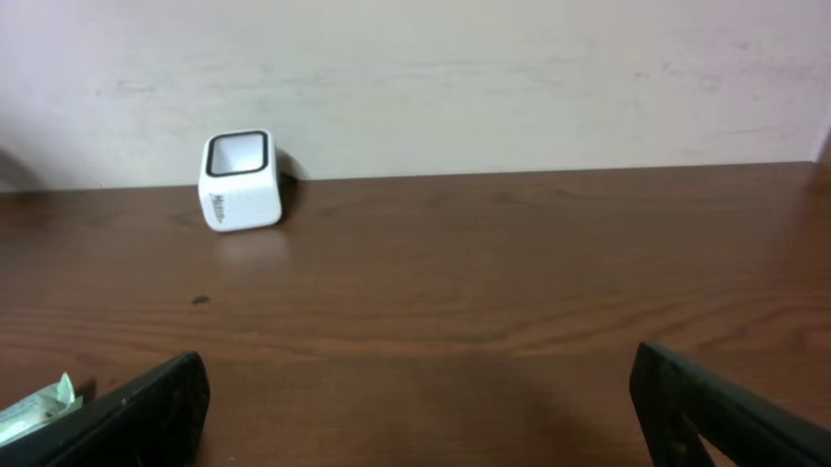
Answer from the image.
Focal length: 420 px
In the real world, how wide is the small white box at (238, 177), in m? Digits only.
0.087
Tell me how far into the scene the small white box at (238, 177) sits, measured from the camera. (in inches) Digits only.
18.5
